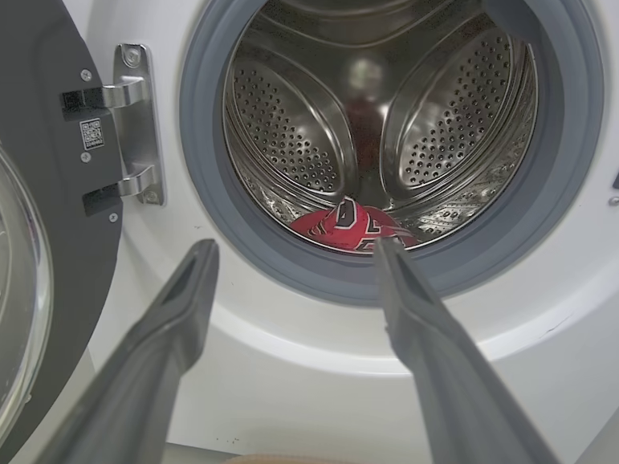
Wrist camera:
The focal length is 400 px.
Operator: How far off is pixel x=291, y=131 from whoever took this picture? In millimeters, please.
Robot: 730 millimeters
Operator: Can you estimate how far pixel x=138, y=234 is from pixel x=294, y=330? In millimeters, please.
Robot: 195 millimeters
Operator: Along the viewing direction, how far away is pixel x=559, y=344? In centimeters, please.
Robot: 39.0 centimeters
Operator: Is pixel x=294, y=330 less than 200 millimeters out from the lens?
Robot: no
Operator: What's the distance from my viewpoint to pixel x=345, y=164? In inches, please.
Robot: 29.4 inches
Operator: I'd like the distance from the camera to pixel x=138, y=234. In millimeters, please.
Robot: 394 millimeters
